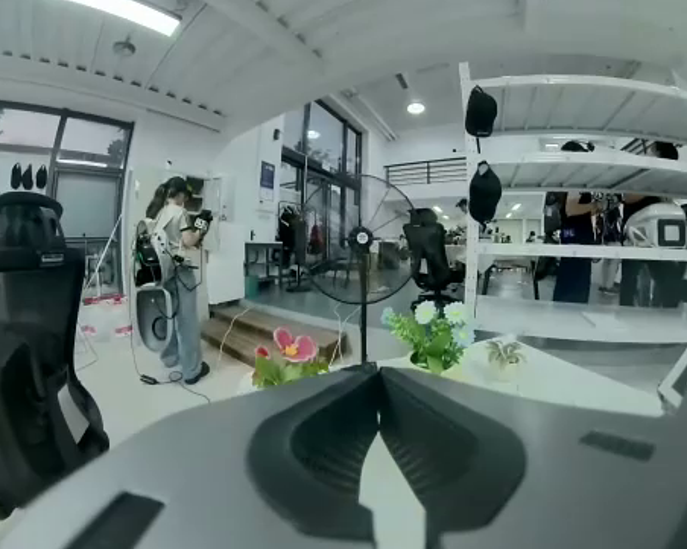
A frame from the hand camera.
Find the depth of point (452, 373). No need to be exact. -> It's roughly 33 cm from the lens.
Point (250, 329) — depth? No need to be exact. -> Its depth is about 239 cm.
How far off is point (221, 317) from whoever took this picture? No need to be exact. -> 268 cm.
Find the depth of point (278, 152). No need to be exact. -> Approximately 387 cm.
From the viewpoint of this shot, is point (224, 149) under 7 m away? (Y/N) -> Y
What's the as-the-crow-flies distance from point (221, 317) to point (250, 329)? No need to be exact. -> Best guess: 57 cm.
